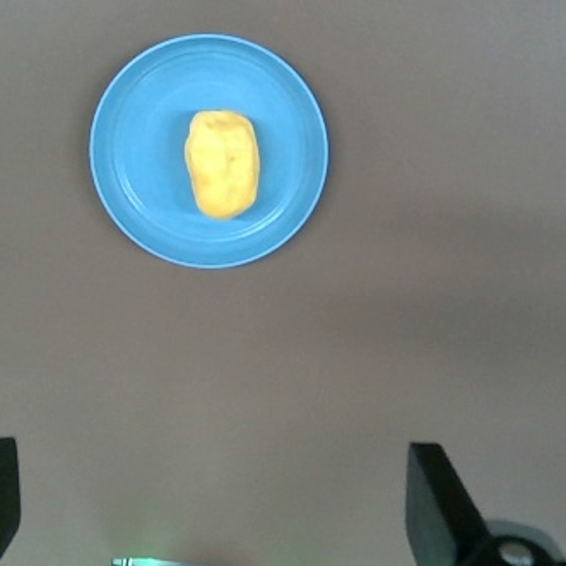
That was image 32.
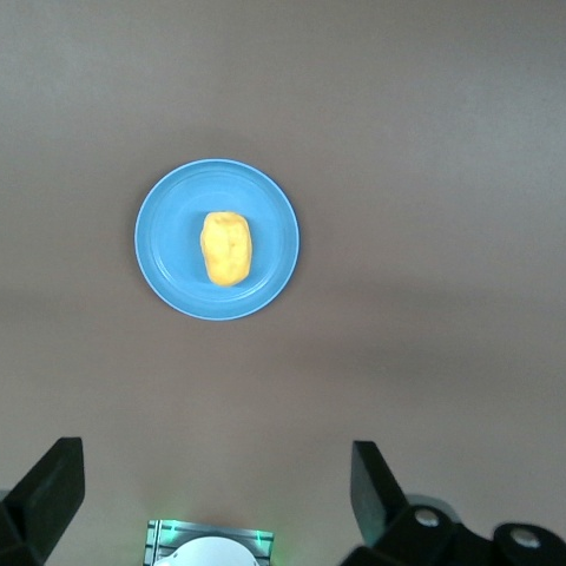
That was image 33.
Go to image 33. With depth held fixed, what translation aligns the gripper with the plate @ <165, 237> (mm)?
left: 93, then up: 71
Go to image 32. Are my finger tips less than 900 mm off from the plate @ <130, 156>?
Yes
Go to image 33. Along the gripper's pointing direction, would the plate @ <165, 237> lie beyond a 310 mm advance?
Yes
